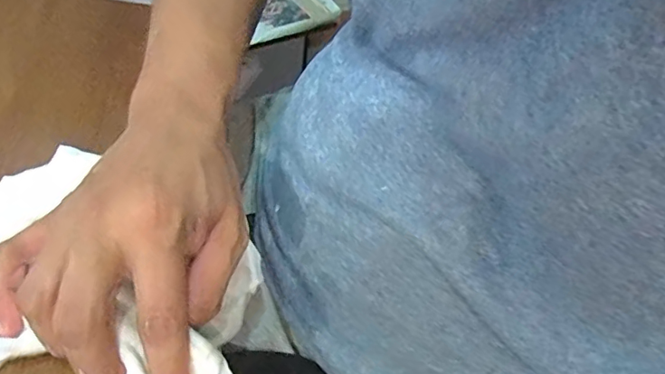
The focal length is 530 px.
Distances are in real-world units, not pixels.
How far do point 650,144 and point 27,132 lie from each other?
1.145ft

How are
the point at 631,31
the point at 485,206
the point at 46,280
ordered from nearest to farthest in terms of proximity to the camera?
the point at 631,31, the point at 46,280, the point at 485,206

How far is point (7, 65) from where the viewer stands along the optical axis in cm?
38.2

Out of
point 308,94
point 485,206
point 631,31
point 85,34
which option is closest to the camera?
point 631,31

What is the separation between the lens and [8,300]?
227 millimetres

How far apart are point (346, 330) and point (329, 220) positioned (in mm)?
61

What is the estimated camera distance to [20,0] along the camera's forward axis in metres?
0.44

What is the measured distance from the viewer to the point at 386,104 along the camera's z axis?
28.6 centimetres

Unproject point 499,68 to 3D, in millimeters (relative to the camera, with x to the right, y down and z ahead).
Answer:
(65, -48, 231)

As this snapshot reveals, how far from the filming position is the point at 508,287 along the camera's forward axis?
0.788 ft

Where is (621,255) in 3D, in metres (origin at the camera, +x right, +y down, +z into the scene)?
(0.092, 0.023, 0.189)

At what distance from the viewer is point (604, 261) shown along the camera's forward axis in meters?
0.20

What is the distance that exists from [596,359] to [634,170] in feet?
0.26

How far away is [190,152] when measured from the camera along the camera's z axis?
260 millimetres

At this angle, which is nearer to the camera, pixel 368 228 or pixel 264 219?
pixel 368 228

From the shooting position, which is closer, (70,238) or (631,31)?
(631,31)

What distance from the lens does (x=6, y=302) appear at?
227 millimetres

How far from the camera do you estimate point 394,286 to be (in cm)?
27.1

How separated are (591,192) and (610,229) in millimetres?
13

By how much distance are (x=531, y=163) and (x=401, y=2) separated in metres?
0.10

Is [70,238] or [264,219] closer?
[70,238]

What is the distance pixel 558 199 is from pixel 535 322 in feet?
0.19

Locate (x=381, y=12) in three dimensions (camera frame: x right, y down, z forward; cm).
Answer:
(2.2, -8.5, 27.1)
